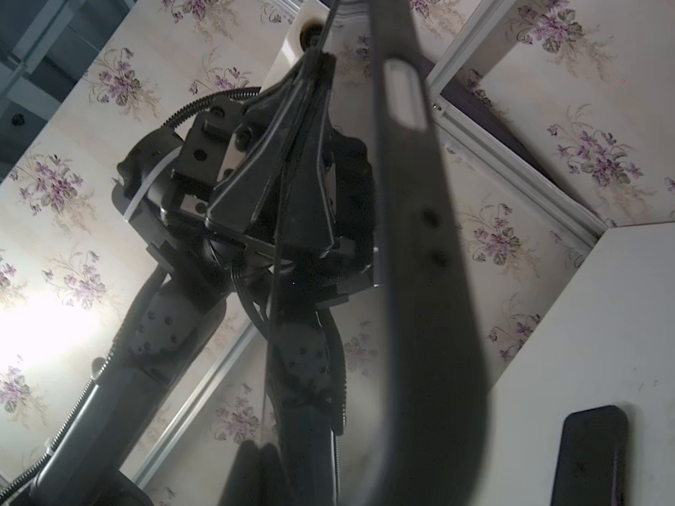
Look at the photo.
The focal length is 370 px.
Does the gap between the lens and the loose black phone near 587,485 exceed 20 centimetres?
Yes
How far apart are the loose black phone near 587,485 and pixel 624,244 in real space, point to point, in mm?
It comes to 368 millimetres.
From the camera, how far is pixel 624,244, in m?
Estimated at 0.655 metres.
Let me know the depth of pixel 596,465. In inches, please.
It's about 17.6 inches away.
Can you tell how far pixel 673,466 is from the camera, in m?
About 0.403 metres.
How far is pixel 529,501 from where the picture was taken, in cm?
The camera is 49.2 centimetres from pixel 529,501.
